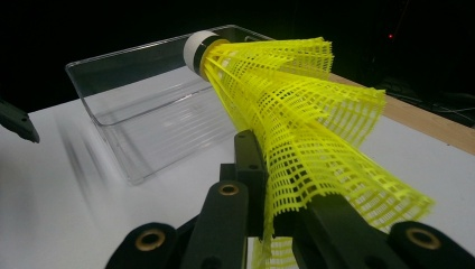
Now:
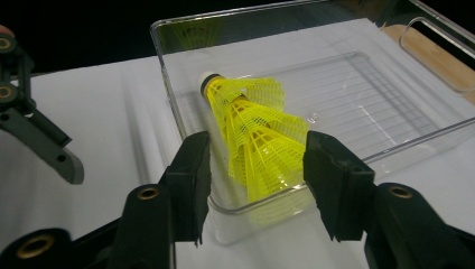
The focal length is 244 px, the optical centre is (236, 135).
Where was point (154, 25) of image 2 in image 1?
[67, 65]
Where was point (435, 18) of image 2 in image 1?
[254, 35]
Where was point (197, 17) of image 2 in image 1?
[98, 58]
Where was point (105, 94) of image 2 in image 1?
[43, 127]
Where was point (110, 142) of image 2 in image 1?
[48, 152]
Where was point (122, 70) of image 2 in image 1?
[56, 111]
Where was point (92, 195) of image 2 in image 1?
[35, 182]
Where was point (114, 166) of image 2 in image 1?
[52, 164]
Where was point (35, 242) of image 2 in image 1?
on the gripper
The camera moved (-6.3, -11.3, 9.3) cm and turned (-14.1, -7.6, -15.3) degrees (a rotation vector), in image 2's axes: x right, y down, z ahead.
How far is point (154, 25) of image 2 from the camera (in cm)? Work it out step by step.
Match in image 1: (67, 65)
Lens distortion: small
Without the rotation = (67, 65) rotated by (14.1, 7.6, 15.3) degrees = (126, -39)
Parallax in y = -39 - 25 = -64 px
Pixels from centre = -39 - 135 = -174 px
Depth = (focal length * move down - pixels from centre * move ahead) / parallax = (244 * (-11.3) - (-174) * 9.3) / (-64) = (-2757.2 - (-1618.2)) / (-64) = -1139 / (-64) = 17.8 cm
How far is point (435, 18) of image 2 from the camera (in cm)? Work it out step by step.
Match in image 1: (254, 35)
Lens distortion: small
Without the rotation = (254, 35) rotated by (14.1, 7.6, 15.3) degrees = (332, -33)
Parallax in x = 332 - 435 = -103 px
Pixels from centre = 332 - 236 = 96 px
Depth = (focal length * move right - pixels from centre * move ahead) / parallax = (244 * (-6.3) - 96 * 9.3) / (-103) = (-1537.2 - 892.8) / (-103) = -2430 / (-103) = 23.6 cm
